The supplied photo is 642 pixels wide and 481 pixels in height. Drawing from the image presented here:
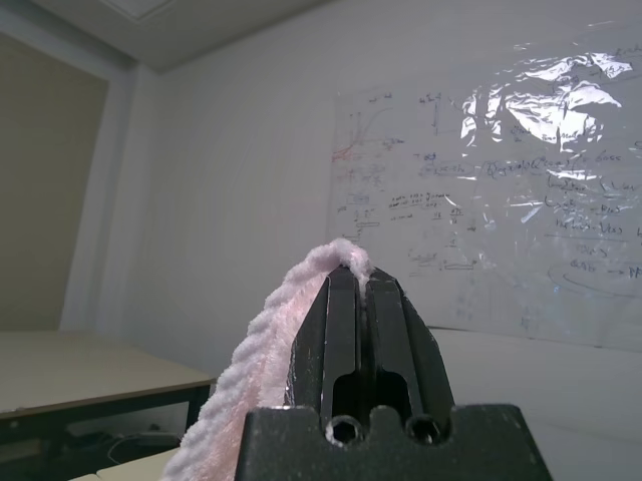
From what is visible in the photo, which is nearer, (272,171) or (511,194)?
(511,194)

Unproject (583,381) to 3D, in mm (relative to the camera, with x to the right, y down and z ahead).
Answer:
(765, 402, 1127)

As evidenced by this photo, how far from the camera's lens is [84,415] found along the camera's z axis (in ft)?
3.639

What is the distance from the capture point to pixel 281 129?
2.025 metres

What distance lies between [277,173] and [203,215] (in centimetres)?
56.4

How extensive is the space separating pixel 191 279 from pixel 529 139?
5.773 ft

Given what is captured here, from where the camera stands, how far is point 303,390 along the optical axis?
8.0 centimetres

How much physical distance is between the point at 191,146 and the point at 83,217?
2.686 ft

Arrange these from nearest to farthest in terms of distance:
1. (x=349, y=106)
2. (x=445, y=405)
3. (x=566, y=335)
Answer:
(x=445, y=405) < (x=566, y=335) < (x=349, y=106)

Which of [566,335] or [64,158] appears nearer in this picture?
[566,335]

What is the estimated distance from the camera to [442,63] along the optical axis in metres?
1.567

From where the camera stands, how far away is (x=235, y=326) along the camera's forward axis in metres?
1.954

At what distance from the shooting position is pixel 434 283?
1.426 meters

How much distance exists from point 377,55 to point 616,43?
2.861 feet

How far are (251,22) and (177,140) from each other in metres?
0.853

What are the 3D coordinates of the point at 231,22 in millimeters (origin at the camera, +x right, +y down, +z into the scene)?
(-486, -1255, 2264)

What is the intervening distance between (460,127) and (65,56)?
2424mm

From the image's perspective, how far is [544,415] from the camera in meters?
1.163

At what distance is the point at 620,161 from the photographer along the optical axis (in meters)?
1.167

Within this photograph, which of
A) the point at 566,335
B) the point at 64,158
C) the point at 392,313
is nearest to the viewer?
the point at 392,313

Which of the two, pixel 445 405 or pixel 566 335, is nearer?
pixel 445 405

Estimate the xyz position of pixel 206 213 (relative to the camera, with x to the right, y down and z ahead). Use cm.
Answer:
(-62.1, -15.2, 224.9)

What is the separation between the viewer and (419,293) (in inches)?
57.10
